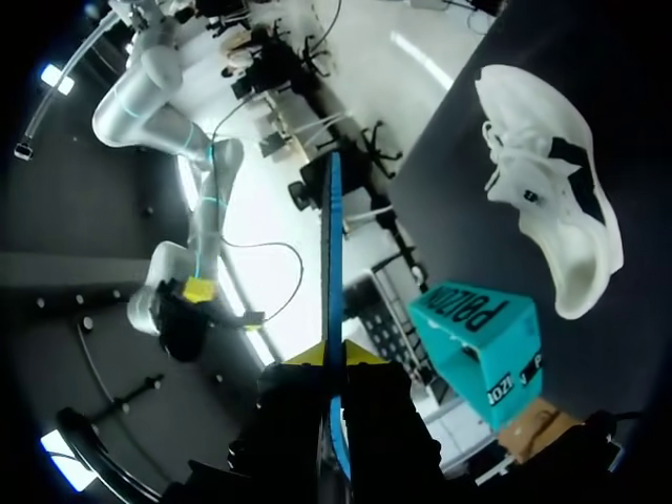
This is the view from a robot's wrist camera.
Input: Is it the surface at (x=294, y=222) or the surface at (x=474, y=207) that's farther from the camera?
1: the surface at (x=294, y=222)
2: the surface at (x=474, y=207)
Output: 1: the surface at (x=294, y=222)
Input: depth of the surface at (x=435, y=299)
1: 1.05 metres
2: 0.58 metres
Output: 2: 0.58 metres
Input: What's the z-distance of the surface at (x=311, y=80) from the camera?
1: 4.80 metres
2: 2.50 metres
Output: 2: 2.50 metres
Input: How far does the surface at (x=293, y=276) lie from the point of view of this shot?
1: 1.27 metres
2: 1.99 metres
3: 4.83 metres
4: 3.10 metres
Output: 4: 3.10 metres
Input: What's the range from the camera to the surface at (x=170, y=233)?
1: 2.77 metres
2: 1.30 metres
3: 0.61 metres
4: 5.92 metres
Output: 1: 2.77 metres
